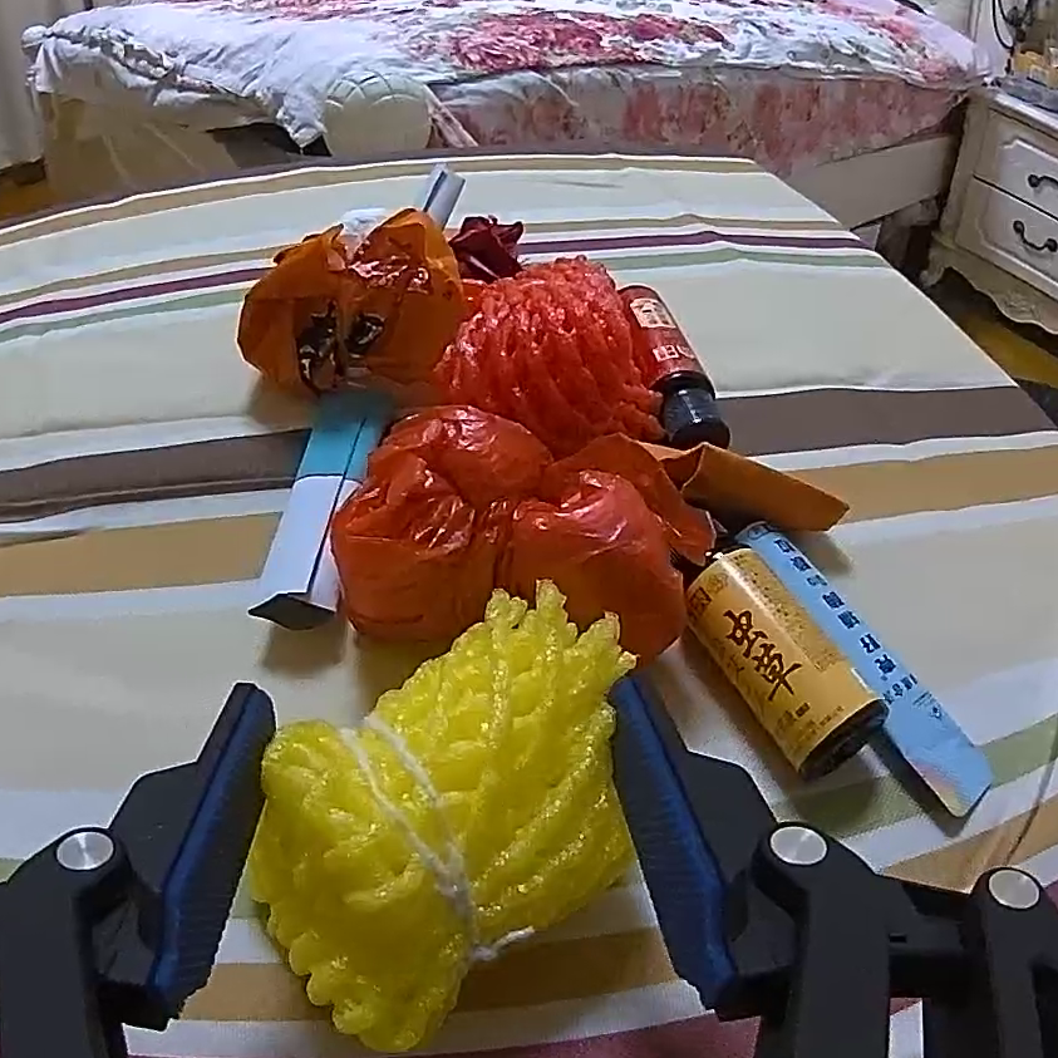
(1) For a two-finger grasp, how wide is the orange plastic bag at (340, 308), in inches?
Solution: 1.9 in
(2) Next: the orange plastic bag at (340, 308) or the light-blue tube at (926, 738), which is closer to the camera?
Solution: The light-blue tube
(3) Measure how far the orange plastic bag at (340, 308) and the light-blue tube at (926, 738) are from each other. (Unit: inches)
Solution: 7.6 in
